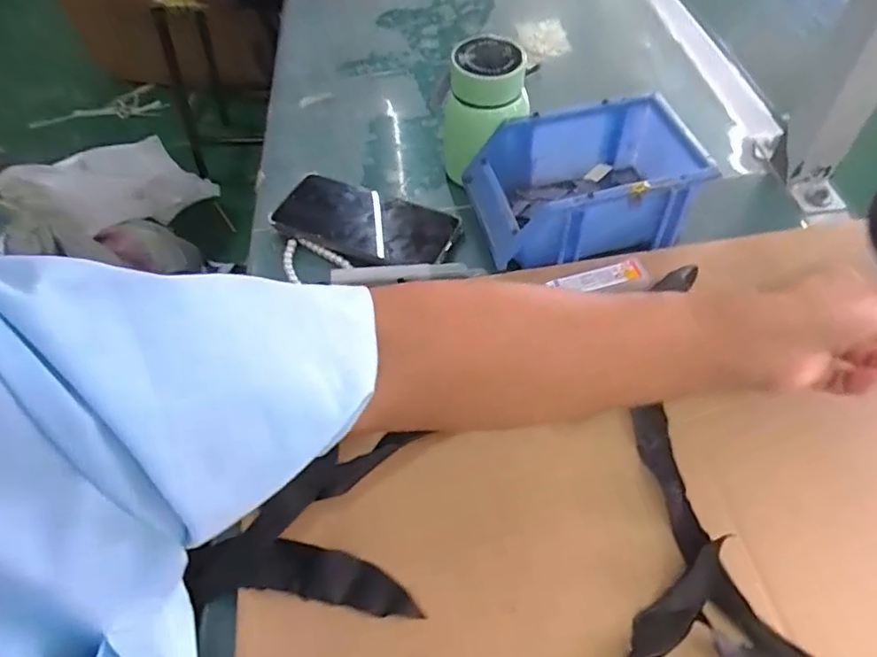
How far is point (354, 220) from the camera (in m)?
0.508
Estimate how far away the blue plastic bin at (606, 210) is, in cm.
49.3
